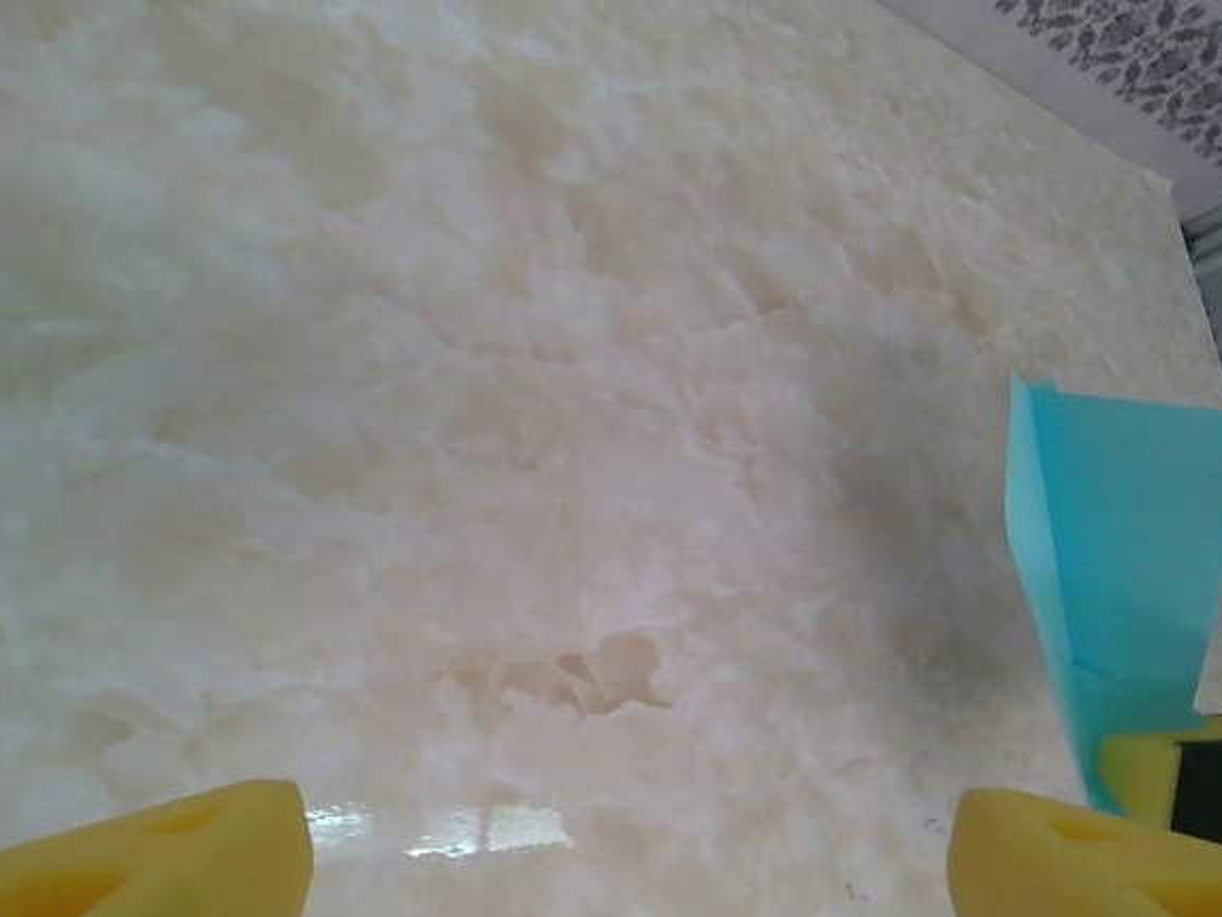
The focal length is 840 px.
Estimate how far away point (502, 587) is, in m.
0.271
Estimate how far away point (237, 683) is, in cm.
22.2
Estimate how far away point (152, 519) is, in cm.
22.2
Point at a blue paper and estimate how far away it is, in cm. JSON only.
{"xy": [1129, 491], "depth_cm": 27.4}
